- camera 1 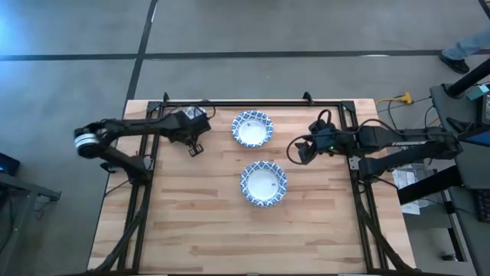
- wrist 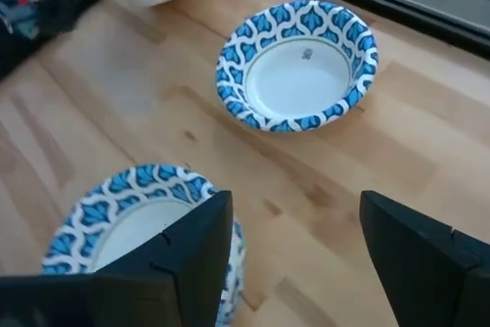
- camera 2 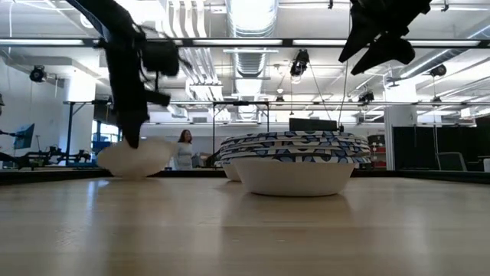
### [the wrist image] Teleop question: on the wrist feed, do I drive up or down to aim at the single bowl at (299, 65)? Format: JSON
{"answer": "up"}

